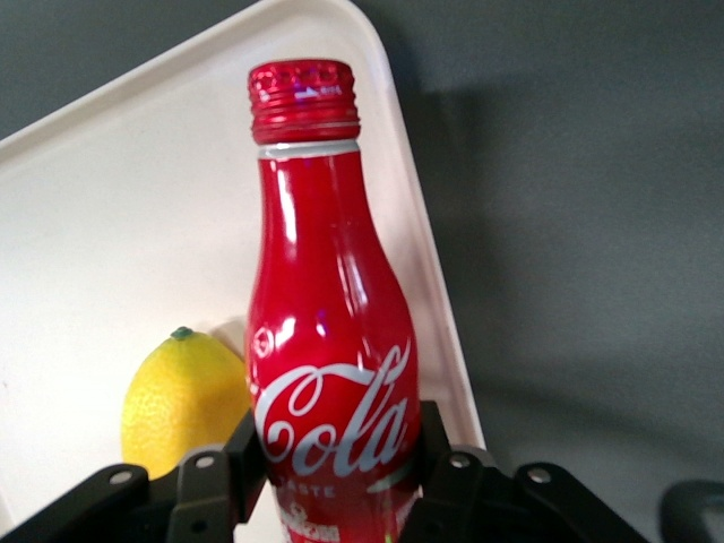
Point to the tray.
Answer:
(102, 226)

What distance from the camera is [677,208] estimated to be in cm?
13.6

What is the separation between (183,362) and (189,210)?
6.9 cm

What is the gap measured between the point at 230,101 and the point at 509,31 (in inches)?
4.37

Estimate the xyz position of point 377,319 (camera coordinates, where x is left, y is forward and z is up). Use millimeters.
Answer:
(-3, 113, -12)

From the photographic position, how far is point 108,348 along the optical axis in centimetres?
22.9

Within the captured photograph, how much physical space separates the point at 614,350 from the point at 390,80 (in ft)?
0.404

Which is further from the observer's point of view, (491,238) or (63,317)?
(63,317)

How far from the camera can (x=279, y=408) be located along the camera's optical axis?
11.6 centimetres

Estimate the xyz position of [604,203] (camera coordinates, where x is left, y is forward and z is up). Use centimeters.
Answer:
(-7.8, 14.2, 2.3)

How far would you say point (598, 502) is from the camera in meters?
0.089

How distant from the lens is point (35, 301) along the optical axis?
244 millimetres

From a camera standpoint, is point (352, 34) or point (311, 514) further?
point (352, 34)

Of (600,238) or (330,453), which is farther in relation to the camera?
(600,238)

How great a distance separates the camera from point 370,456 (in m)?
0.118

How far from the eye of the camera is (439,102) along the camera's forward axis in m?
0.157

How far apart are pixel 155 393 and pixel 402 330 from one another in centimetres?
10.3

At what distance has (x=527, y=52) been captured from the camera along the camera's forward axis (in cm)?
14.2

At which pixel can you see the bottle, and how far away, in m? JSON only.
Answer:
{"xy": [328, 339], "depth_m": 0.109}
